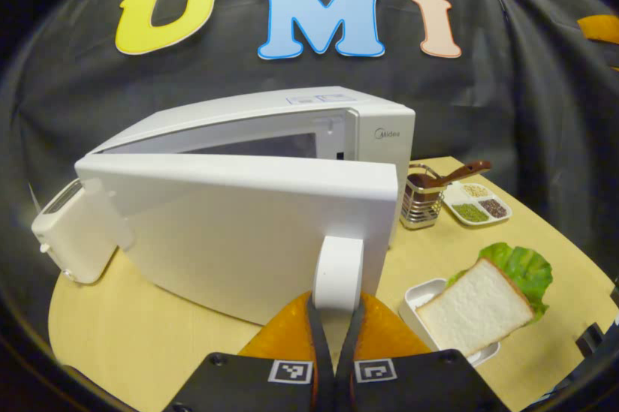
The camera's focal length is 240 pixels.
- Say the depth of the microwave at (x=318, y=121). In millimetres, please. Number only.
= 270
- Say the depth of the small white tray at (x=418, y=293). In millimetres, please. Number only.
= 298
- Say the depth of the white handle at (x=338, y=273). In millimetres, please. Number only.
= 119
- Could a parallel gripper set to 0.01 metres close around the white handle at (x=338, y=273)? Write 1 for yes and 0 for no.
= 0
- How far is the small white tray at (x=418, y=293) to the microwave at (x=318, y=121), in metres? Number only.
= 0.295
